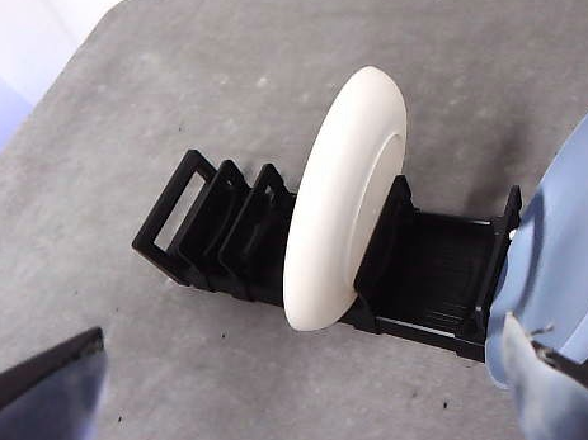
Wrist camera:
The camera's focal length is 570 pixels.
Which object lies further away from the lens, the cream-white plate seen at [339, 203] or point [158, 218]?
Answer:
point [158, 218]
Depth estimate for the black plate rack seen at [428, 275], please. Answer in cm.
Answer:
around 47.9 cm
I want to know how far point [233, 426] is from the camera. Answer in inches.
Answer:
around 18.9 in
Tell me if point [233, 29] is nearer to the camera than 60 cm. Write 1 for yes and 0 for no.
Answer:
0
